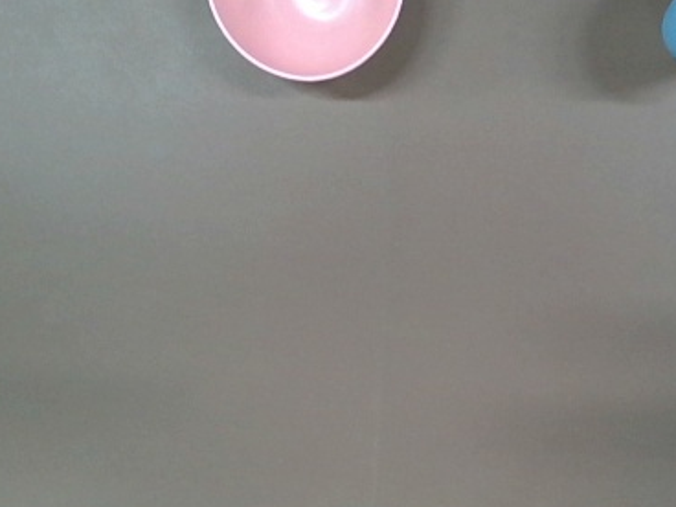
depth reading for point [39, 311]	61.4 cm
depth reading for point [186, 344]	60.0 cm
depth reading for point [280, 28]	53.2 cm
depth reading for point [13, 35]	58.2 cm
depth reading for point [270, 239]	57.6 cm
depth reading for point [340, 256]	56.9 cm
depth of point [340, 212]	56.5 cm
